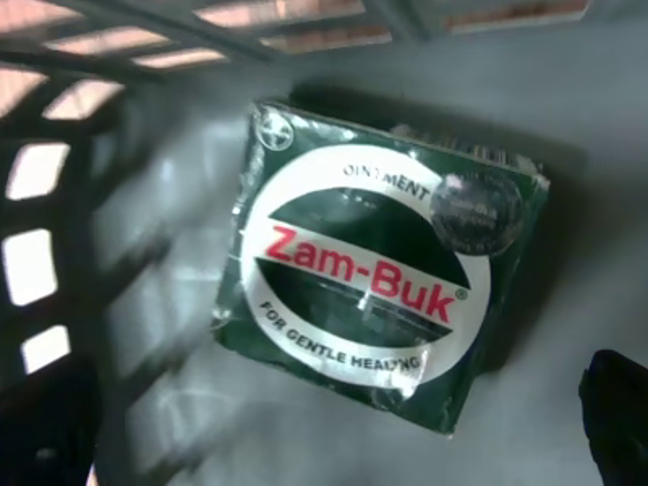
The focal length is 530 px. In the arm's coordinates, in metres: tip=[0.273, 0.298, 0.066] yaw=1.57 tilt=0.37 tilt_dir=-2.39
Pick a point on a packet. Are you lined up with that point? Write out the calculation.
Packet: pixel (387, 216)
Going straight down, the gripper lands at: (360, 324)
Gap right in the image: about 0.005 m
Gap up in the image: about 0.026 m
Image right, in the arm's axes = (cos(yaw), sin(yaw)) = (cos(1.57), sin(1.57)) = (0.001, 1.000)
Image up, in the arm's axes = (-sin(yaw), cos(yaw)) = (-1.000, 0.001)
Move = gap right * image right + gap up * image up = 0.005 * (0.001, 1.000) + 0.026 * (-1.000, 0.001) = (-0.026, 0.005) m
Target = tip + move = (0.273, 0.298) + (-0.026, 0.005) = (0.247, 0.303) m
Distance to move = sqrt((-0.026)^2 + 0.005^2) = 0.026 m
Lined up (within 0.02 m)? 0.026 >= 0.02, so no
